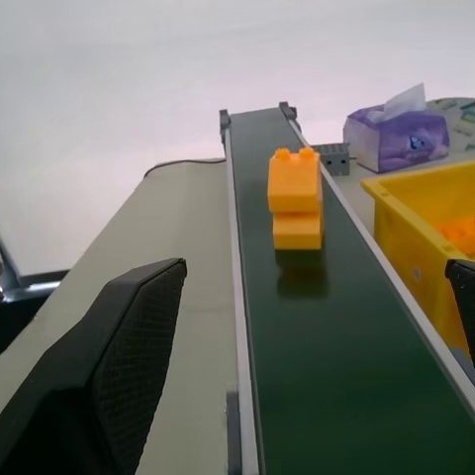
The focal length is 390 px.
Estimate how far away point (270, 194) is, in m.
0.237
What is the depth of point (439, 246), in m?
0.228
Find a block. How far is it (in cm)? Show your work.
Pixel: (295, 192)
Endpoints: (294, 153), (294, 212)
Size in the image = 212 − 153 = 59 px
True size ≈ 3.7 cm
Depth = focal length × true size ÷ size in the image = 390 × 3.7 ÷ 59 = 24.5 cm
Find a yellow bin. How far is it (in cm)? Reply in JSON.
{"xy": [451, 198], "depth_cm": 35.2}
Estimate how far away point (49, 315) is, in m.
0.347
